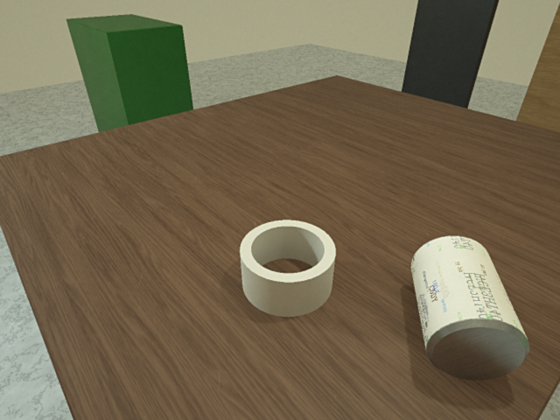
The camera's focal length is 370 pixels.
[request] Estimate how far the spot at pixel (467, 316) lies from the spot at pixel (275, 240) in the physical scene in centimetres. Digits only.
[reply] 20.9
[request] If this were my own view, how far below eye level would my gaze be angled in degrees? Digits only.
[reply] 34
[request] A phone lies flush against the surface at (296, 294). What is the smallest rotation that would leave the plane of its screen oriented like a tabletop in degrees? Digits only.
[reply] 90
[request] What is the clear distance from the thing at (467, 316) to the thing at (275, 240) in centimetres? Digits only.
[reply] 7.8
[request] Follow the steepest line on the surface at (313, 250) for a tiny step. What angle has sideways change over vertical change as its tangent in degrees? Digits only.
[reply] 0
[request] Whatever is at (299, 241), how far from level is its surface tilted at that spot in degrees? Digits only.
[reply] 90
